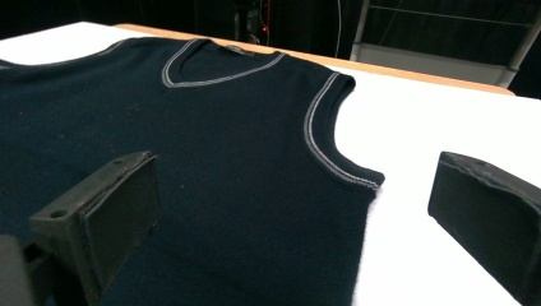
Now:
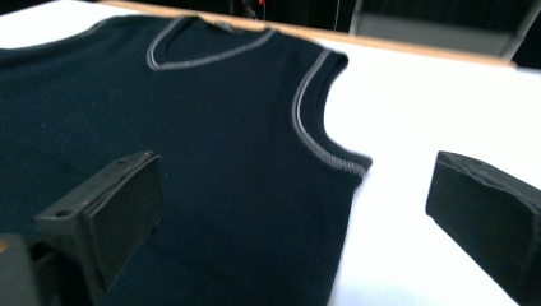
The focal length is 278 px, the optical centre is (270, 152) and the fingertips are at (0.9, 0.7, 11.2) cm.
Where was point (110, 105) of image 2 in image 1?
[127, 119]
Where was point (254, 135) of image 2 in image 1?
[268, 151]
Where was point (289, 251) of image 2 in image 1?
[308, 262]
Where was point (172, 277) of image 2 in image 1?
[192, 285]
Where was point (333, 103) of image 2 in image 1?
[343, 124]
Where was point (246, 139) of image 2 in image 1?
[261, 154]
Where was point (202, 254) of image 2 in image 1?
[221, 263]
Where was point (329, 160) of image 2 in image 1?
[343, 175]
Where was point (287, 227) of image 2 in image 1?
[304, 239]
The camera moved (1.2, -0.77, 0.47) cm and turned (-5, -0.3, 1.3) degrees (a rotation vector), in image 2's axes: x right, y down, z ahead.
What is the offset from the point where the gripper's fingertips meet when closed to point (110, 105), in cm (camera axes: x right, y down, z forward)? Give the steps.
Same point in image 1: (127, 119)
Lens distortion: small
Corrected for the turn = (127, 119) rotated by (5, 0.3, -1.3) degrees = (126, 98)
Shift in x = 126 - 110 = 16 px
Pixels from centre = 126 - 270 = -144 px
Depth = (focal length * move right - pixels from centre * move ahead) / shift = (278 * 1.2 - (-144) * 0.47) / 16 = (333.6 - (-67.68)) / 16 = 401.28 / 16 = 25.1 cm
Right of the camera = (x - centre x) * depth / focal length = (110 - 270) * 25.1 / 278 = -14.4 cm
Down from the camera = (y - centre y) * depth / focal length = (105 - 152) * 25.1 / 278 = -4.2 cm
From the fingertips = (right, down, depth) - fingertips = (-14.4, -4.2, 25.1) - (0.9, 0.7, 11.2) = (-15.3, -4.9, 13.9) cm
If I closed now, would that point be between the fingertips? no
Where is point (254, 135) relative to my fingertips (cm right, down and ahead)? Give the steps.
Same point in image 1: (268, 151)
Lens distortion: small
Corrected for the turn = (268, 151) rotated by (5, 0.3, -1.3) degrees = (269, 127)
Shift in x = 269 - 254 = 15 px
Pixels from centre = 269 - 270 = -1 px
Depth = (focal length * move right - pixels from centre * move ahead) / shift = (278 * 1.2 - (-1) * 0.47) / 15 = (333.6 - (-0.47)) / 15 = 334.07 / 15 = 22.3 cm
Right of the camera = (x - centre x) * depth / focal length = (254 - 270) * 22.3 / 278 = -1.3 cm
Down from the camera = (y - centre y) * depth / focal length = (135 - 152) * 22.3 / 278 = -1.4 cm
From the fingertips = (right, down, depth) - fingertips = (-1.3, -1.4, 22.3) - (0.9, 0.7, 11.2) = (-2.2, -2.1, 11.1) cm
If I closed now, would that point be between the fingertips? no
